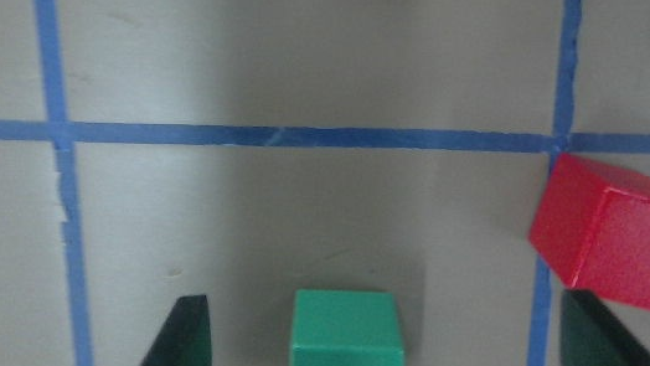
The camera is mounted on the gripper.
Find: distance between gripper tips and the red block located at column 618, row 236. I estimate 12.9 cm.
